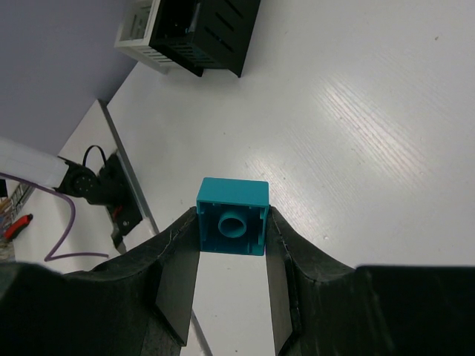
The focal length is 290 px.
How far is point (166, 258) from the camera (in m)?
0.083
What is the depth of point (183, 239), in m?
0.104
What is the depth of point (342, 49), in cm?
43.3
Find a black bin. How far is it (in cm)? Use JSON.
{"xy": [202, 35], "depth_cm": 44.2}
